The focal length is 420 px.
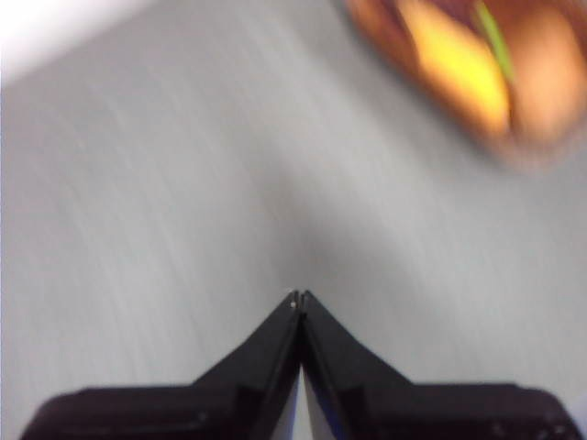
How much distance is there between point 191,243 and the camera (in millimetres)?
493

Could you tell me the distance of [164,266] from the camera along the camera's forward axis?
0.484 m

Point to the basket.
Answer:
[385,38]

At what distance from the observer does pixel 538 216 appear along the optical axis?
1.435ft

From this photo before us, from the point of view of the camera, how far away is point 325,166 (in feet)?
1.682

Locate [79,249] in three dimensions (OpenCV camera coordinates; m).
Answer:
(-0.271, 0.036, 0.514)

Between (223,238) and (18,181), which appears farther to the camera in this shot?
(18,181)

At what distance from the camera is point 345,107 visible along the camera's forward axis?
0.551 m

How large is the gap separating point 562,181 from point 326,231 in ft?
0.847

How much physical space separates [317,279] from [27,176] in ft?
1.465

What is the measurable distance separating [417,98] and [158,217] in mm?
361

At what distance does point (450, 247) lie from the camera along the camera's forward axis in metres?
0.438

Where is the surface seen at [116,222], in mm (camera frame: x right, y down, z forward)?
(-232, 2, 526)

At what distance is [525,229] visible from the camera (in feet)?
1.423

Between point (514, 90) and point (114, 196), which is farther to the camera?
point (114, 196)

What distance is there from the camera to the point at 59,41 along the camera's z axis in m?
0.667

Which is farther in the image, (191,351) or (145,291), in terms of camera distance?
(145,291)

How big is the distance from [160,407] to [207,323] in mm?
407
